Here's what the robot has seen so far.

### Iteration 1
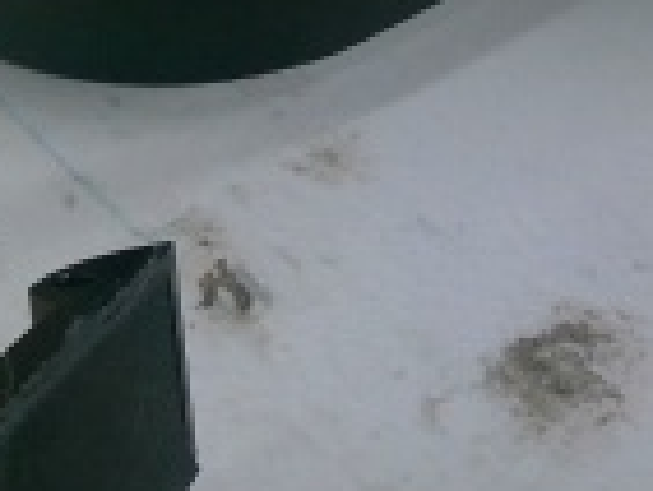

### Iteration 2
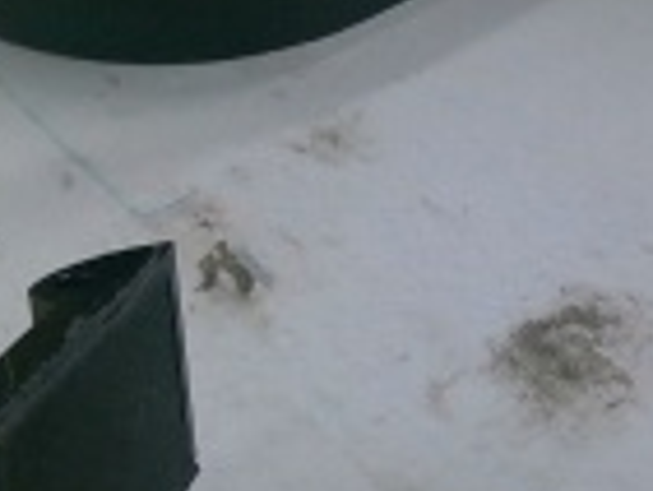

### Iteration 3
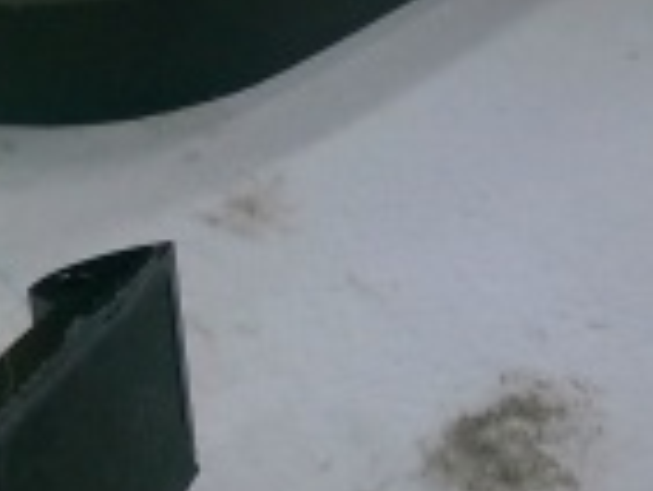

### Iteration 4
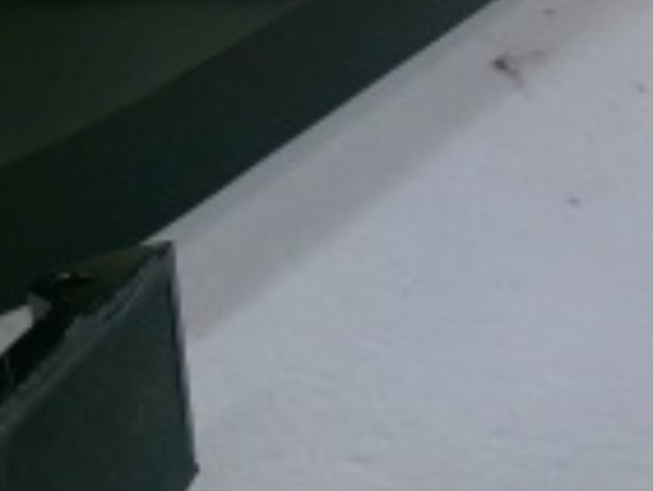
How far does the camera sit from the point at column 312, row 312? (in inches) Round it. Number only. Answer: 7
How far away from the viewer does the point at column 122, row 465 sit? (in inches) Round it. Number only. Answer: 4
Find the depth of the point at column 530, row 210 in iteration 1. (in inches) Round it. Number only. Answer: 9
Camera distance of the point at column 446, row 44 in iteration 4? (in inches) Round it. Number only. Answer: 9
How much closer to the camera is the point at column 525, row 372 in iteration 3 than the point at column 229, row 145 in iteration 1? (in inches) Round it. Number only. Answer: 2
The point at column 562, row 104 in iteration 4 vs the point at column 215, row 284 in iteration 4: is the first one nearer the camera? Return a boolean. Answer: False
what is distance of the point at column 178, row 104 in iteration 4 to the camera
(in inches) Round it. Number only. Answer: 7
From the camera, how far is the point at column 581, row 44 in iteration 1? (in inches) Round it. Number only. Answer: 10
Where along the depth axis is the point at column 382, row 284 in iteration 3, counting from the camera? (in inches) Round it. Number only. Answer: 8
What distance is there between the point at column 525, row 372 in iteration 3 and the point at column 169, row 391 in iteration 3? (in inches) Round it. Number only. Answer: 4
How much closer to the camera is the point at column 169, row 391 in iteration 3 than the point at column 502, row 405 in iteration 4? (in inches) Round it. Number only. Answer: 2
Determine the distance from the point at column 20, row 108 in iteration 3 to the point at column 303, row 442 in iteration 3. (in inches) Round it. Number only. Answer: 4
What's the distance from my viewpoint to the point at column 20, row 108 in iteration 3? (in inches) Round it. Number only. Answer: 9
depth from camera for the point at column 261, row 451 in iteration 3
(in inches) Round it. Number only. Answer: 7
